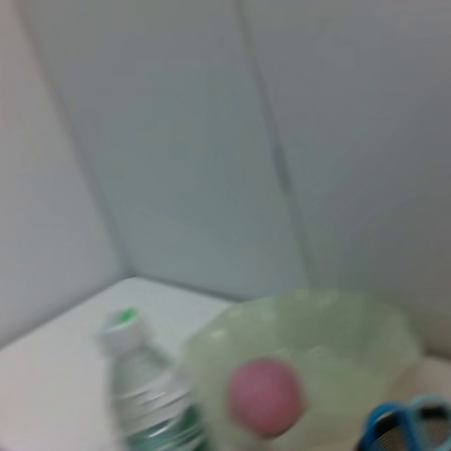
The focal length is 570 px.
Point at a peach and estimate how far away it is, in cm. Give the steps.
Position in the image: (265, 395)
Edge pixels: (245, 427), (286, 366)
Size in the image = sqrt((286 - 245)^2 + (427 - 366)^2) = 73 px
Actual size: about 6.1 cm
Distance = focal length * actual size / size in the image = 570 * 6.1 / 73 = 47.6 cm
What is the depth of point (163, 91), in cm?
64.8
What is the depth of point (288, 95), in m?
0.523
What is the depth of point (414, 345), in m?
0.464
